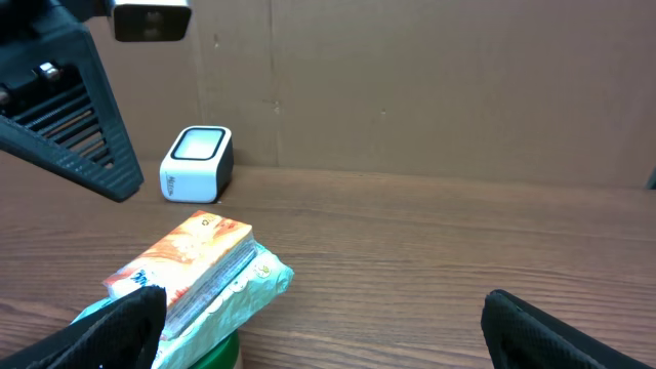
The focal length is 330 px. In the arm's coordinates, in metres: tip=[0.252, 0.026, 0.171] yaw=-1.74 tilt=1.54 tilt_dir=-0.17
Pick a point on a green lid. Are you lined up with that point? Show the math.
Green lid: pixel (229, 344)
Spot straight below the gripper: below the image
Error right in the image ≈ -0.058 m
Error up in the image ≈ 0.065 m
Image right, in the arm's axes = (cos(yaw), sin(yaw)) = (cos(-1.74), sin(-1.74)) = (-0.168, -0.986)
Image up, in the arm's axes = (-sin(yaw), cos(yaw)) = (0.986, -0.168)
Move = error right × image right + error up × image up = -0.058 × (-0.168, -0.986) + 0.065 × (0.986, -0.168) = (0.074, 0.046) m
New position = tip + move = (0.252, 0.026) + (0.074, 0.046) = (0.326, 0.072) m
Length of the move = √(0.074² + 0.046²) = 0.087 m
Lined up (within 0.02 m)? 0.087 ≥ 0.02, so no
